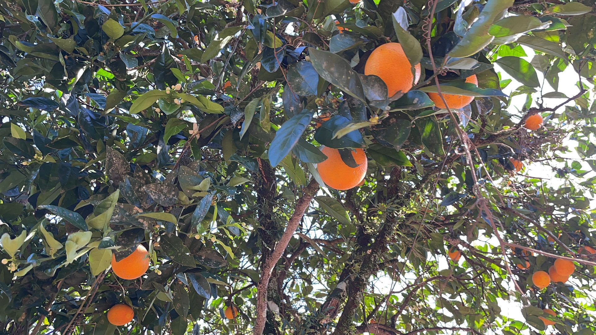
Operator: The length of the green leaf located at (x=463, y=89) is what? No need to be exact. Spell it out.
Robot: eleven centimetres
Operator: what is distance of the green leaf located at (x=463, y=89) to the camera
No need to be exact. Spell it out.
Robot: seventy-two centimetres
Operator: If you measured the ripe orange located at (x=392, y=68) with a tape, what would you get along its longest side? No need to be exact. Spell it out.
Robot: seven centimetres
